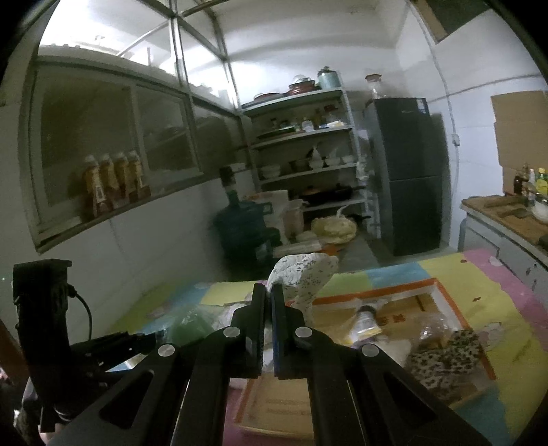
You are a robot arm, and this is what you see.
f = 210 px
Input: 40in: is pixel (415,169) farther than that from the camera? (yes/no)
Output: yes
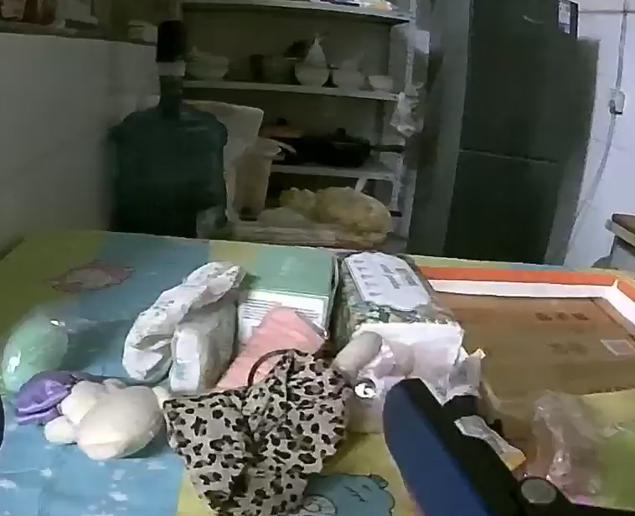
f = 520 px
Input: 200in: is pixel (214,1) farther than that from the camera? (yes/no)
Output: no
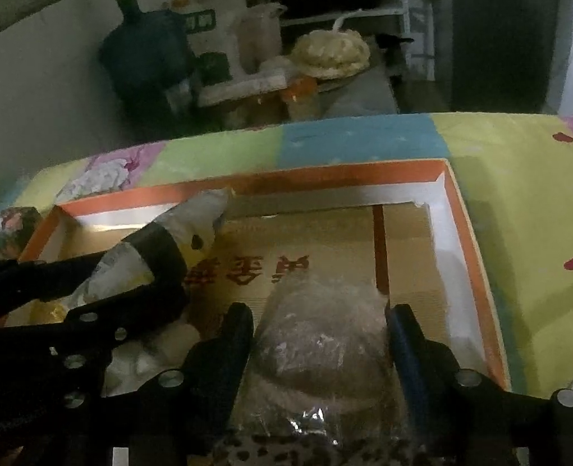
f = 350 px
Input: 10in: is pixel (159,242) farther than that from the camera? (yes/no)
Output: no
